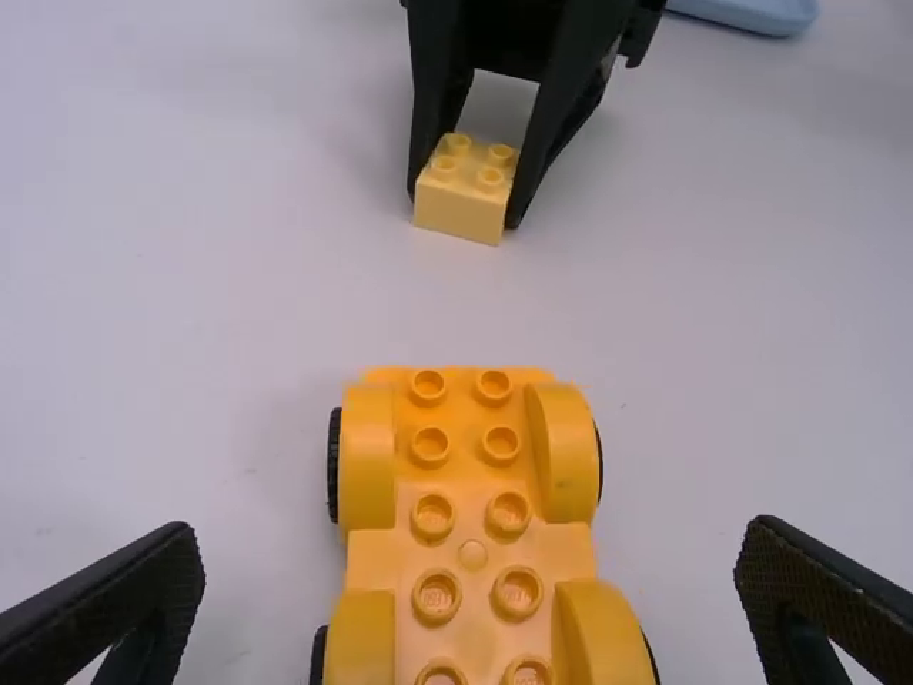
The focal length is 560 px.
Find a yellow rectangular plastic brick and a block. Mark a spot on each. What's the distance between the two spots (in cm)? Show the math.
Yellow rectangular plastic brick: pixel (467, 474), depth ≈ 12.6 cm
Block: pixel (464, 184), depth ≈ 19.4 cm
Gap across the image ≈ 8.5 cm
Depth gap = 19.4 - 12.6 = 6.8 cm
Total distance = √(gap across the image² + depth gap²) = √(8.5² + 6.8²) = 10.9 cm
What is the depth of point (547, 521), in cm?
12.0
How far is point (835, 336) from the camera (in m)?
0.200
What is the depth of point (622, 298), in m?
0.198
